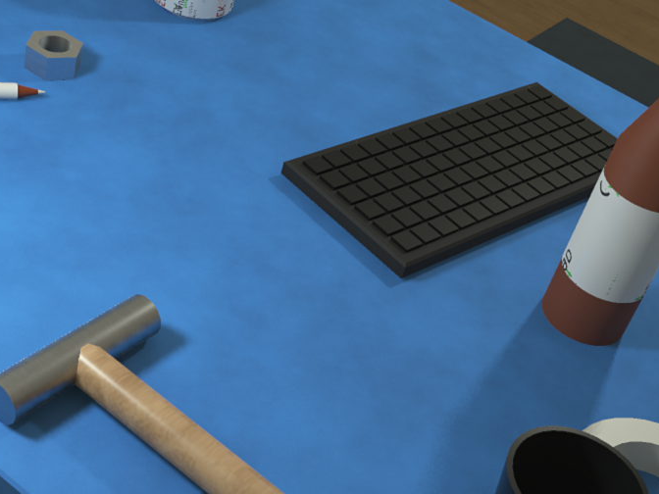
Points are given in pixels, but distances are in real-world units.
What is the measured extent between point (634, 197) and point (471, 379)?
0.152 metres

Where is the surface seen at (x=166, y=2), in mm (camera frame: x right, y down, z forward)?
(-139, -209, 1000)

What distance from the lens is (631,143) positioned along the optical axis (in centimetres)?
72.2

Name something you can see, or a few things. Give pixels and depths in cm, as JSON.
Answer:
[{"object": "bottle", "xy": [644, 193], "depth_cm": 72.1}, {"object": "keyboard", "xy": [456, 175], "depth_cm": 88.8}, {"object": "nut", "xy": [53, 55], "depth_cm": 87.8}, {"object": "hammer", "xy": [121, 396], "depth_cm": 63.0}]

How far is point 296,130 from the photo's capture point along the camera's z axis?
915mm

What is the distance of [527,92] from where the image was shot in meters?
1.017

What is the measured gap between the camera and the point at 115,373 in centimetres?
63.7

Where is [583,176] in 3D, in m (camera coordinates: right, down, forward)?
(0.202, -0.056, 0.935)

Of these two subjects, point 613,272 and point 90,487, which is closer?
point 90,487

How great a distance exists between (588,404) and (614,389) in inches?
1.08

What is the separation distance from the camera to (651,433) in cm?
70.6

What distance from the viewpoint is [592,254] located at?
0.760 meters

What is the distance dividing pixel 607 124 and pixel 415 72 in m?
0.177

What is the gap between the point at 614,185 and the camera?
734 mm

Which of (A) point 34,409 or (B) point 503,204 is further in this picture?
(B) point 503,204

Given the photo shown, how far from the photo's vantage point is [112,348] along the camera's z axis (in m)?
0.660

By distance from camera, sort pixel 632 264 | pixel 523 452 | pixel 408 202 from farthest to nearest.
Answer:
pixel 408 202 → pixel 632 264 → pixel 523 452

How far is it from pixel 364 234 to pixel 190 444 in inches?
9.83
